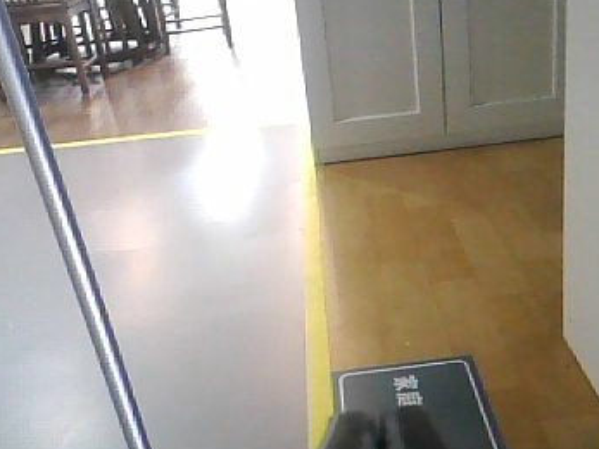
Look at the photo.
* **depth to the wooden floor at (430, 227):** 2.31 m
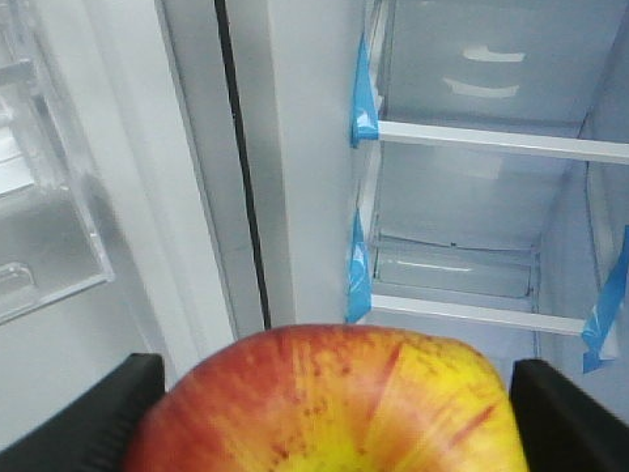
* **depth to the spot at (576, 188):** 1.03 m
